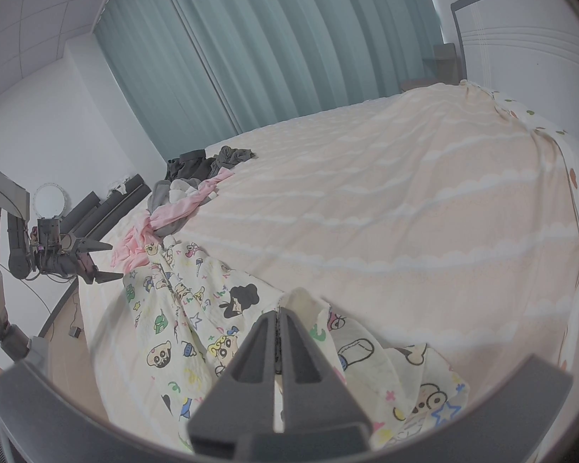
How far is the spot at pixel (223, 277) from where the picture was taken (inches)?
10.1 in

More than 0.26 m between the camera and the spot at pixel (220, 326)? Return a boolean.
false

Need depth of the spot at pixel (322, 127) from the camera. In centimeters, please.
70.1 cm

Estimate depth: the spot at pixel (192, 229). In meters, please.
0.448 m

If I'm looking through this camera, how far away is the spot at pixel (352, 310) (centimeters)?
18.4 cm

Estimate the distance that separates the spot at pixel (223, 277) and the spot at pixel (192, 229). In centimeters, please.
26.1 cm

